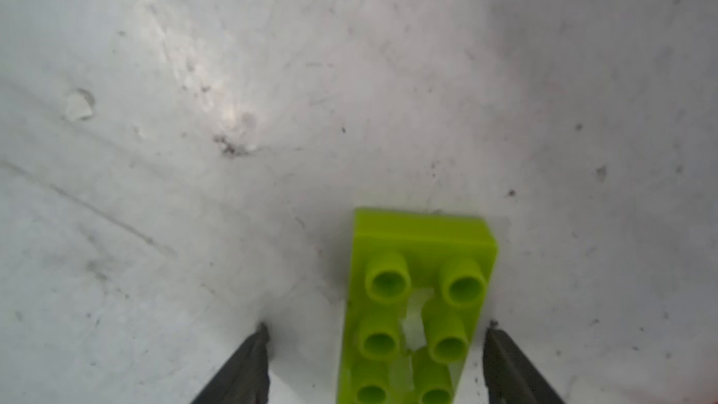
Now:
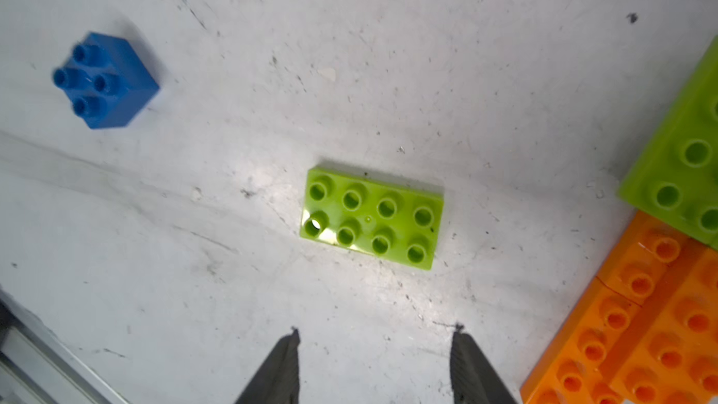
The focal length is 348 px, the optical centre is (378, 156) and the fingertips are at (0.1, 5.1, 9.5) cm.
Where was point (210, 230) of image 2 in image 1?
[109, 196]
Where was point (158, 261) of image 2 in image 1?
out of view
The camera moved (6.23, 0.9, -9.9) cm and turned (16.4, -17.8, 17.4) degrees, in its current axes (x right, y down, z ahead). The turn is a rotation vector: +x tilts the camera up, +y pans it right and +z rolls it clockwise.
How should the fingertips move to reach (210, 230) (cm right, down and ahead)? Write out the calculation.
Same point in image 1: (109, 196)
Lens distortion: small
Without the rotation = (109, 196) rotated by (-16.4, 17.8, -17.4) degrees = (270, 348)
Shift in y = 348 - 230 = 118 px
Pixels from centre = 348 - 156 = 192 px
Depth = (focal length * move down - pixels from centre * move ahead) / shift = (348 * 0.9 - 192 * (-9.9)) / 118 = (313.2 - (-1900.8)) / 118 = 2214 / 118 = 18.8 cm
Right of the camera: about -9.0 cm
Down from the camera: about 3.7 cm
From the fingertips = (right, down, depth) - fingertips = (-9.0, 3.7, 18.8) - (0.1, 5.1, 9.5) = (-9.1, -1.4, 9.3) cm
Would closing now pinch that exact spot? no
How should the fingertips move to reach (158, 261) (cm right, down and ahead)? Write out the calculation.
Same point in image 1: out of view, so can't triangulate
Depth by eye: about 19.0 cm
Right of the camera: about -12.0 cm
Down from the camera: about 5.3 cm
From the fingertips = (right, down, depth) - fingertips = (-12.0, 5.3, 19.0) - (0.1, 5.1, 9.5) = (-12.1, 0.2, 9.5) cm
Would closing now pinch that exact spot? no
